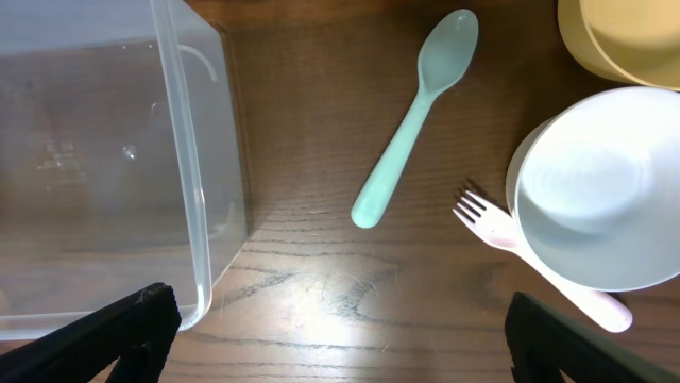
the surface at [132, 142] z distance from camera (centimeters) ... 26.3
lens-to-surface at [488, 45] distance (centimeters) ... 23.1
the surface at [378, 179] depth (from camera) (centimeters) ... 25.0
